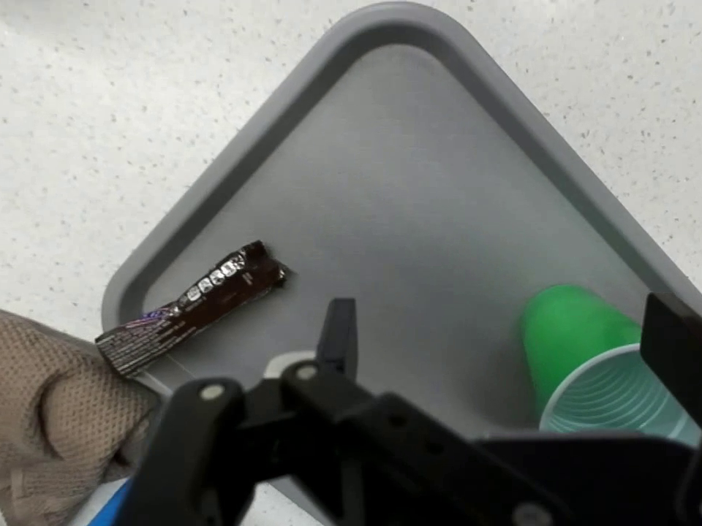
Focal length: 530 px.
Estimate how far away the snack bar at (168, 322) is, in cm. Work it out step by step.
Real span ≈ 12.0 cm
Edge pixels: (106, 361), (274, 258)
Span in the image = √((274 - 106)² + (361 - 258)²) = 197 px
Depth = focal length · real span / span in the image = 530 · 12.0 / 197 = 32.3 cm
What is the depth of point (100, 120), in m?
0.322
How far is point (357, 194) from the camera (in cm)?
33.2
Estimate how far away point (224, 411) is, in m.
0.099
